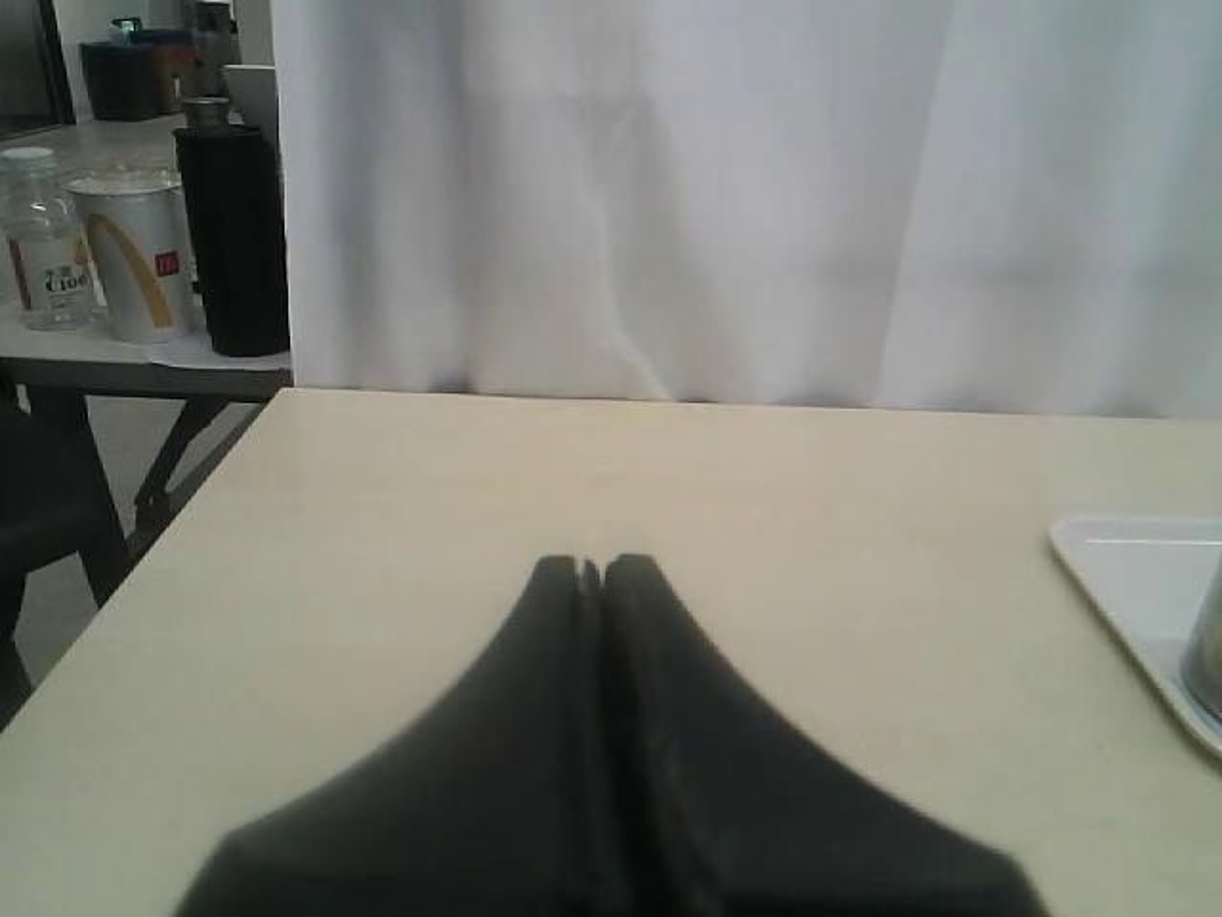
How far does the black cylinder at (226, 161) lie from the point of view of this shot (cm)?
Roughly 71 centimetres.
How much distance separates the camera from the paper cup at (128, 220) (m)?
Roughly 0.74 metres.
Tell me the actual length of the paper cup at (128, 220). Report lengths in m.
Roughly 0.13 metres.
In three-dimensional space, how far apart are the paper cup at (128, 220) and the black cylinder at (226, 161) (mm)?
Roughly 100 millimetres.
